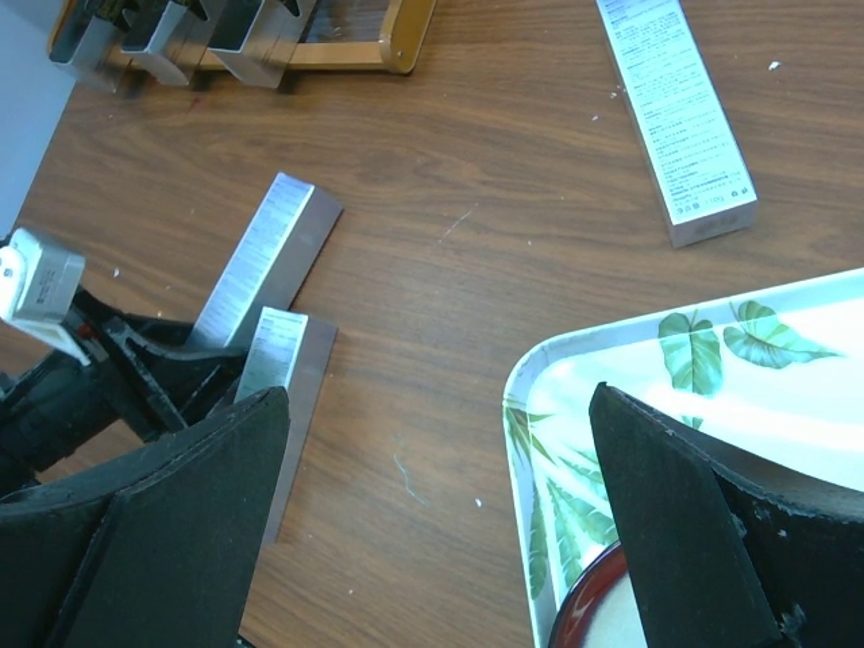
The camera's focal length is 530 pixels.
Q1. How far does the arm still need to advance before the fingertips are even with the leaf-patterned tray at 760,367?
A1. 8.7 centimetres.

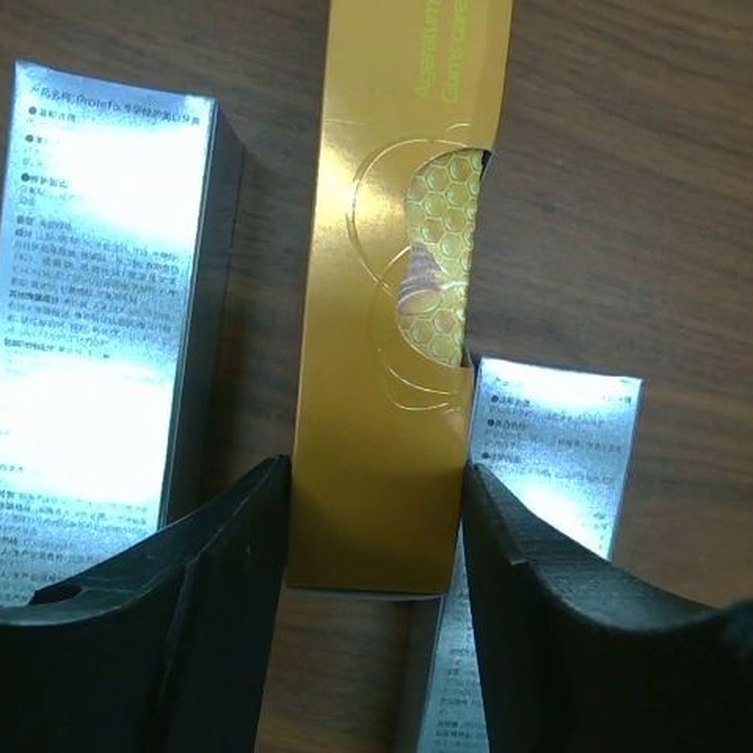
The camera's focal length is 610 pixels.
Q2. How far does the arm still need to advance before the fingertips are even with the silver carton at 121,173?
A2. 4.4 centimetres.

